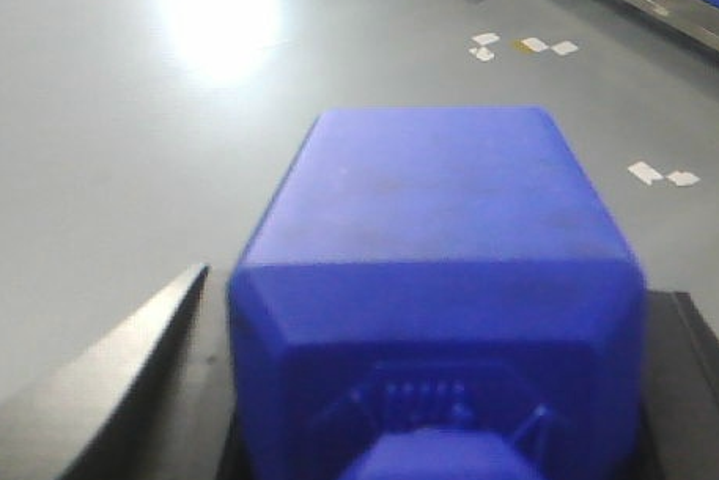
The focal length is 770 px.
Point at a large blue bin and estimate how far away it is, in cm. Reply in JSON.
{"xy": [436, 288], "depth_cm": 8.2}
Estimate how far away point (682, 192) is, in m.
1.642
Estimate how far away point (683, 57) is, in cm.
203.9
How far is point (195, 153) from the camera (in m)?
1.717
